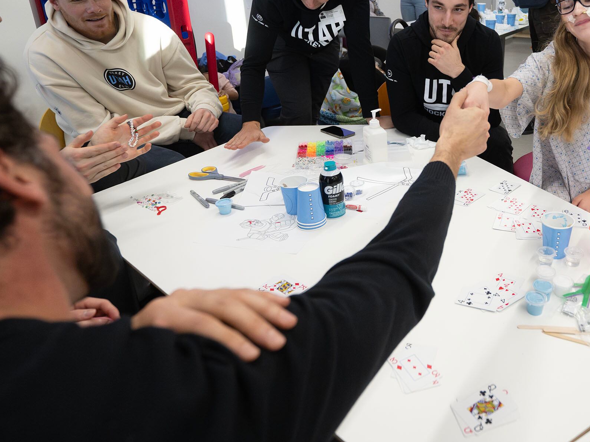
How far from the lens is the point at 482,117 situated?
107 cm

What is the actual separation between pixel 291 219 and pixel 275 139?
2.55ft

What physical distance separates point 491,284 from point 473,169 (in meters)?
0.70

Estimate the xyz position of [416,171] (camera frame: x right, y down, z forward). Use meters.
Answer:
(0.45, -0.19, 1.80)

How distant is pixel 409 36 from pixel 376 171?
2.76 ft

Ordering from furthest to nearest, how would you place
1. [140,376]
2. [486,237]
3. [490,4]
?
[490,4]
[486,237]
[140,376]

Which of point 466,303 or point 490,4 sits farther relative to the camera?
point 490,4

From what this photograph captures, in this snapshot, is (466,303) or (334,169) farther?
(334,169)

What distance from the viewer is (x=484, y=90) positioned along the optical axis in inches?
56.9

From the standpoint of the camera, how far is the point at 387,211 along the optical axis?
5.13ft

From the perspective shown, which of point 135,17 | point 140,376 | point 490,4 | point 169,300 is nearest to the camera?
point 140,376

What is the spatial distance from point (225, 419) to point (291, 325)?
0.14m

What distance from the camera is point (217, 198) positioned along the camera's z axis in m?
1.78

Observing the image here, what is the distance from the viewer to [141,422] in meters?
0.50

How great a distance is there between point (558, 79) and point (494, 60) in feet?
1.85

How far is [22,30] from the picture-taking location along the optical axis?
2.69m

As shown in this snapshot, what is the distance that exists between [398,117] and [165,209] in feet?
3.61

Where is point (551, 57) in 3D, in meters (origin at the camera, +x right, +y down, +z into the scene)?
(0.99, -0.63, 1.79)

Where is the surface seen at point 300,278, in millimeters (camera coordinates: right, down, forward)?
(21, 142, 1306)

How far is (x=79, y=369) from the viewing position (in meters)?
0.51

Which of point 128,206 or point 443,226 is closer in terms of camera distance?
point 443,226

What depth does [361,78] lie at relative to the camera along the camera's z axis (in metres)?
2.67

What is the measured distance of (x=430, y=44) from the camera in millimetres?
2249
